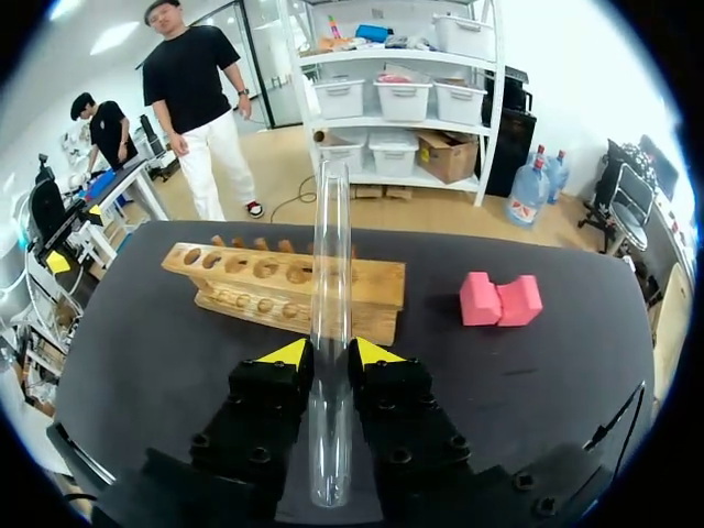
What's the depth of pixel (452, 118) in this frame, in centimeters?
~101.0 cm
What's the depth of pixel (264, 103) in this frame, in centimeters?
~275.8 cm
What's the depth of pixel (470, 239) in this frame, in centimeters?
~27.8 cm
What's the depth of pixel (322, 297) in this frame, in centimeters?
~11.7 cm
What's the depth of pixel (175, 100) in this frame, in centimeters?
~74.9 cm
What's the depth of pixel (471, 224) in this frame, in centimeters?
~131.0 cm
